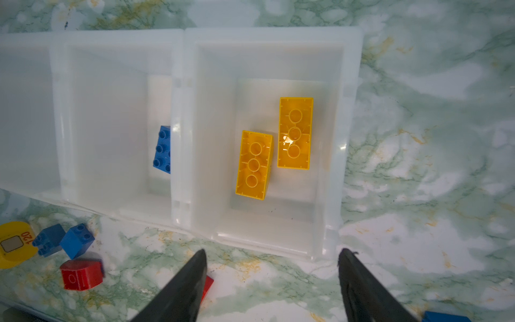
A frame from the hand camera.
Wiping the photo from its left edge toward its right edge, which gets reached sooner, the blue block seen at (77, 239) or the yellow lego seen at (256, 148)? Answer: the blue block
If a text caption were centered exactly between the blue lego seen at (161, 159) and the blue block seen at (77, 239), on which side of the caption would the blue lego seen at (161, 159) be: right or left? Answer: right
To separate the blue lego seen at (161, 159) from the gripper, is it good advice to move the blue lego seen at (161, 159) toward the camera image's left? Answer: yes
